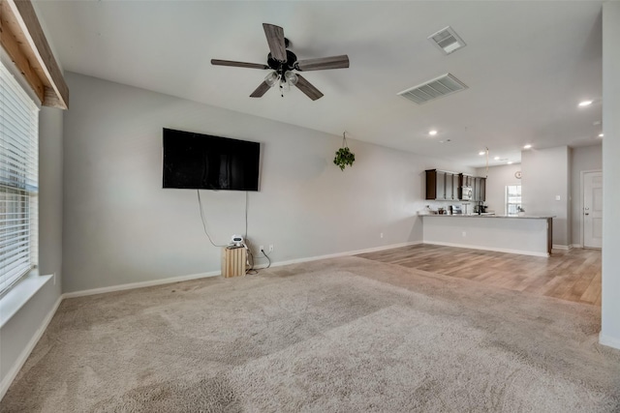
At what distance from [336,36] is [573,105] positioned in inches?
160

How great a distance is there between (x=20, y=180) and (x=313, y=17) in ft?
9.18

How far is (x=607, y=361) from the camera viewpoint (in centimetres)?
186

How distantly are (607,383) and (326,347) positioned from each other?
5.98 feet

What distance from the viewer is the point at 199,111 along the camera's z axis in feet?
12.9

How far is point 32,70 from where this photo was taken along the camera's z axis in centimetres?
197

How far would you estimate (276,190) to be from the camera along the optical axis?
473cm

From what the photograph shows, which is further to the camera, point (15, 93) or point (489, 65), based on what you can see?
point (489, 65)

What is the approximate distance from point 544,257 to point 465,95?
4.39 meters

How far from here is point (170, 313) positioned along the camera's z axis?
105 inches

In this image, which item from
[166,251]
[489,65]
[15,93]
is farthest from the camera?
[166,251]

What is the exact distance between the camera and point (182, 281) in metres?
3.72

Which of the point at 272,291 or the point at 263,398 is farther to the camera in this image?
the point at 272,291

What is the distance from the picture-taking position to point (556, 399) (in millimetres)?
1489

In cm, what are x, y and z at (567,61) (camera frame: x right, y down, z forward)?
(274, -155, 271)

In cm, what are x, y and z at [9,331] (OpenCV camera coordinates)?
(-196, 82, 166)

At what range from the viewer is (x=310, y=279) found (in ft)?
12.9

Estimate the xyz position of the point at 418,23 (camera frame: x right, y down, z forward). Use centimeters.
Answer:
(94, -159, 221)

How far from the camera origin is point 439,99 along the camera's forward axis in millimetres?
3695

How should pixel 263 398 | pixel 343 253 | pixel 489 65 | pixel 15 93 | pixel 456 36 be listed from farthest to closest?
pixel 343 253, pixel 489 65, pixel 456 36, pixel 15 93, pixel 263 398

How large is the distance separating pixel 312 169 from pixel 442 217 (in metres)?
4.44

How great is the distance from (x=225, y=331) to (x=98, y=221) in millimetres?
2306

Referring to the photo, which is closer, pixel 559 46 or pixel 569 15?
pixel 569 15
